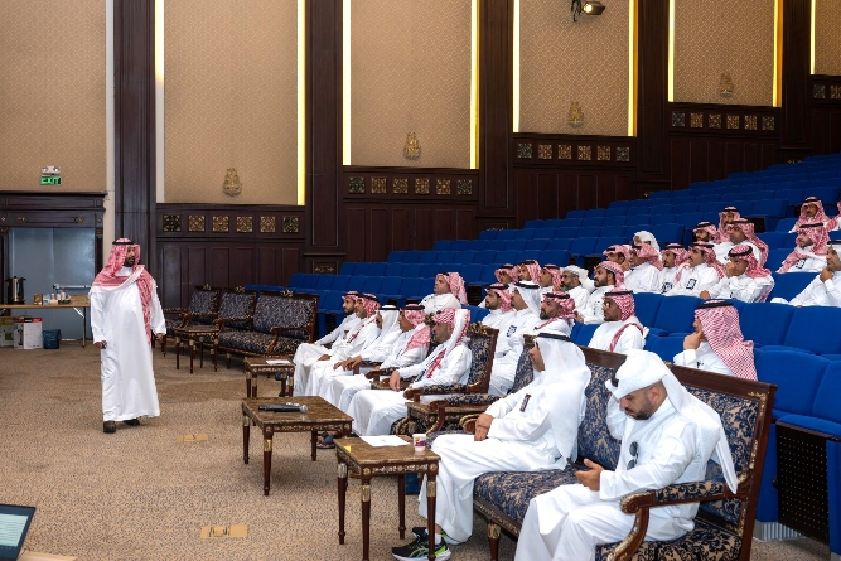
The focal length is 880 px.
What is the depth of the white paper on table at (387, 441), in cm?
385.9
